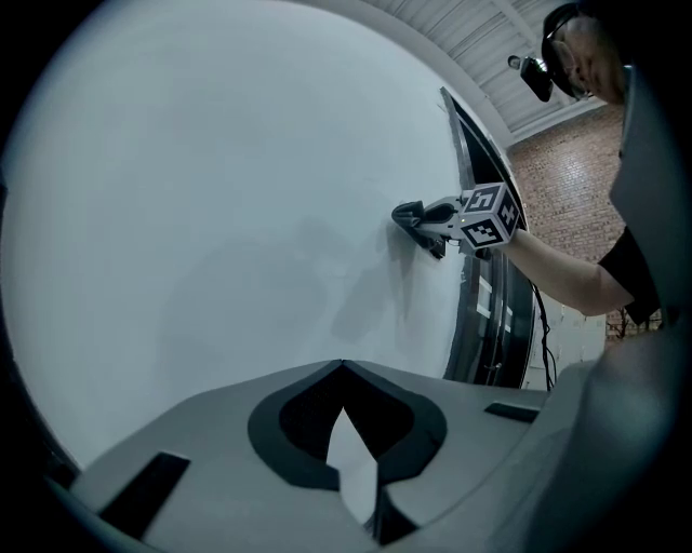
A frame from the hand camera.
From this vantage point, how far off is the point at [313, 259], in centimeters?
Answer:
26.7 centimeters
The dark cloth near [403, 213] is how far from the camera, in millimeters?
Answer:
321 millimeters
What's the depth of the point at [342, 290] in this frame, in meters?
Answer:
0.282 meters
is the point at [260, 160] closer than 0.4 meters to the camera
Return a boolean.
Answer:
true
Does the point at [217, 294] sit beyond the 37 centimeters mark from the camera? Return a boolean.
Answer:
false
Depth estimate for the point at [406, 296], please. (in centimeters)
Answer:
34.6 centimeters
